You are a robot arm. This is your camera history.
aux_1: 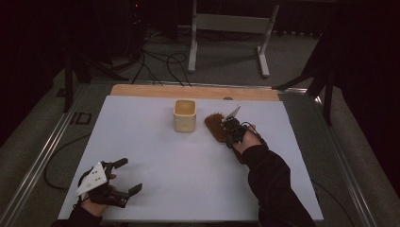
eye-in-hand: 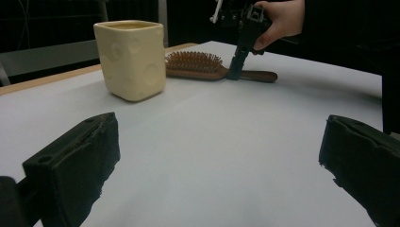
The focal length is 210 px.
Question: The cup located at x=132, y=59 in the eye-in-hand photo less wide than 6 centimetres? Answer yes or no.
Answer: no

